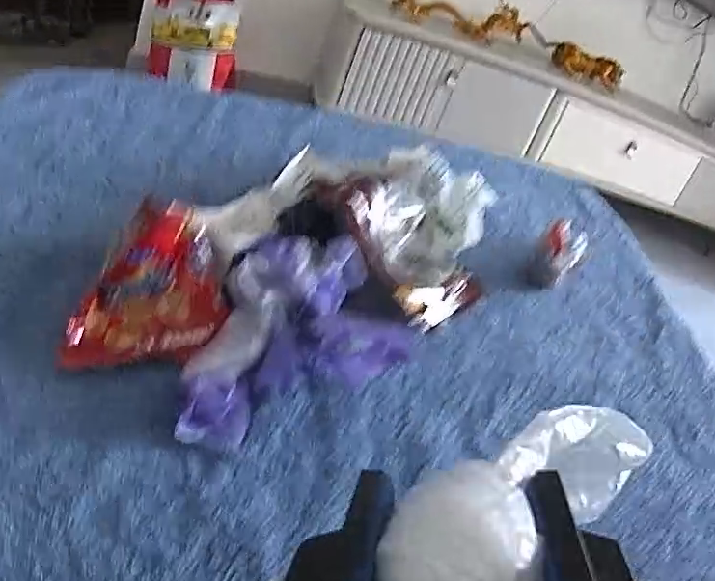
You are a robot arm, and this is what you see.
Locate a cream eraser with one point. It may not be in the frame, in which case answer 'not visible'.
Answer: not visible
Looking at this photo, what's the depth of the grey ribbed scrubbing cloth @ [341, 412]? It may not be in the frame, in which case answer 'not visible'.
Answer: not visible
At which pixel can you see a small red wrapper, and how far away, in cm? It may not be in the frame, in which case answer 'not visible'.
Answer: [558, 257], 40.4 cm
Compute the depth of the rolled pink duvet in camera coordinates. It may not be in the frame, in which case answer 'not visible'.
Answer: not visible
Is there an orange snack bag in view? True or false?
Answer: true
